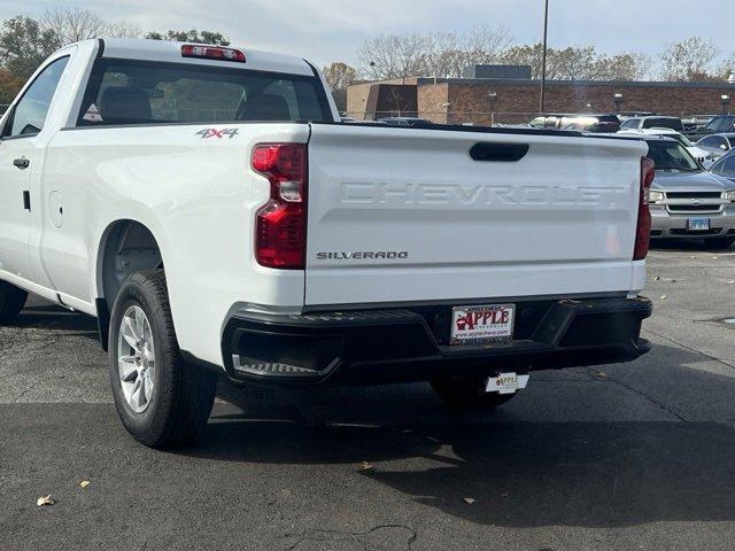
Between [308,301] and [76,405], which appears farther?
[76,405]

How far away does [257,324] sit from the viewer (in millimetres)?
3848

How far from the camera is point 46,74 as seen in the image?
21.3ft

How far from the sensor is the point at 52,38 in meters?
62.2

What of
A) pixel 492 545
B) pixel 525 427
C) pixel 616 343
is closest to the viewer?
pixel 492 545

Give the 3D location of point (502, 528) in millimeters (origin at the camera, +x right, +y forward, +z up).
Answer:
(576, 4008, -1082)

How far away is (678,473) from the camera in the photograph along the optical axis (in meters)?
4.72

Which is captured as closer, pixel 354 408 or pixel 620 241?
pixel 620 241

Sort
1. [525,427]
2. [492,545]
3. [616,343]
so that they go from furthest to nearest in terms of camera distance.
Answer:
[525,427], [616,343], [492,545]

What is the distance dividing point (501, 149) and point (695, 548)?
1898 mm

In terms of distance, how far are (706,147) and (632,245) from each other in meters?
23.7

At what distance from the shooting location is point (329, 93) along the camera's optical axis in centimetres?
703

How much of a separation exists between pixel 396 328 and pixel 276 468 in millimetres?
1113

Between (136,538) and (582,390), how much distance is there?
3446mm

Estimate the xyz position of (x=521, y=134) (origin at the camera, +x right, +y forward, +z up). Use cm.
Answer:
(71, 431, 65)

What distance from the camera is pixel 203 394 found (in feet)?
15.1

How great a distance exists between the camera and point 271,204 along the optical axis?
3824 mm

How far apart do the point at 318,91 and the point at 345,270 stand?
332 cm

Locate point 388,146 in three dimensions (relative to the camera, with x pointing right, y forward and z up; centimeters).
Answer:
(9, 398, 55)

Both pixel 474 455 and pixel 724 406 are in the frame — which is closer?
pixel 474 455

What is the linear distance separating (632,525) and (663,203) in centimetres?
1029

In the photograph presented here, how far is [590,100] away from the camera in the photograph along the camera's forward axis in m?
60.0

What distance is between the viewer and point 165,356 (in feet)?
14.6
